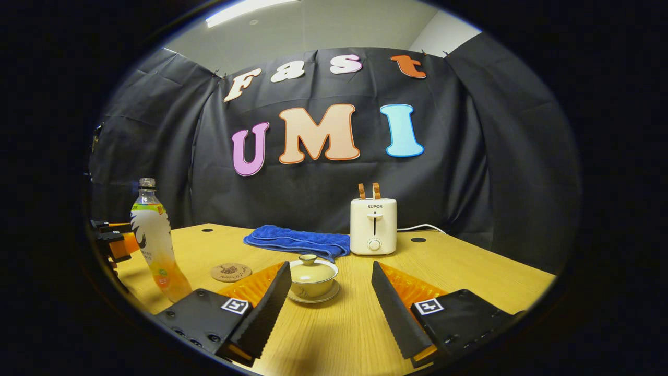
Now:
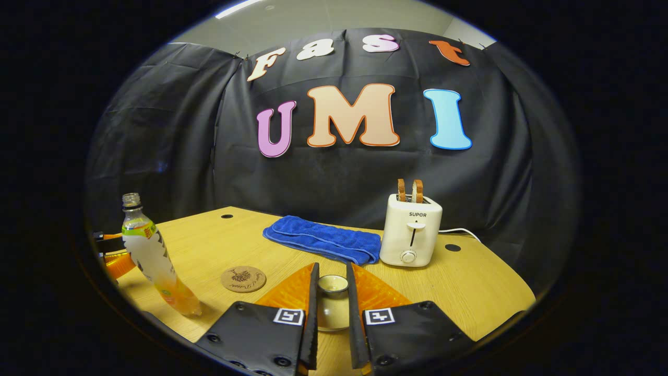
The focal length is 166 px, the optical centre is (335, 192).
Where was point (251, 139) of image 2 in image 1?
[227, 158]
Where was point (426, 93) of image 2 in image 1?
[382, 109]
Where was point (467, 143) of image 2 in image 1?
[420, 149]
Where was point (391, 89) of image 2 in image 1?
[352, 108]
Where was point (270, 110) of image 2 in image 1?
[245, 131]
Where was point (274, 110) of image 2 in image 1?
[249, 131]
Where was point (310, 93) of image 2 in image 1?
[281, 114]
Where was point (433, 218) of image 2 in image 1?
[389, 209]
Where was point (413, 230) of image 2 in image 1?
[373, 219]
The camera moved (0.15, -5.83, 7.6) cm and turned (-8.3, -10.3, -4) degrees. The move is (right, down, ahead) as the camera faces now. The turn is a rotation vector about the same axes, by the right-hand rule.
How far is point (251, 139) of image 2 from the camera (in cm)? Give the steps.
Match in image 1: (227, 158)
Lens distortion: too large to triangulate
Depth ≈ 84.9 cm
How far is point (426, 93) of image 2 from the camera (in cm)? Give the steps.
Match in image 1: (382, 109)
Lens distortion: too large to triangulate
Depth ≈ 50.2 cm
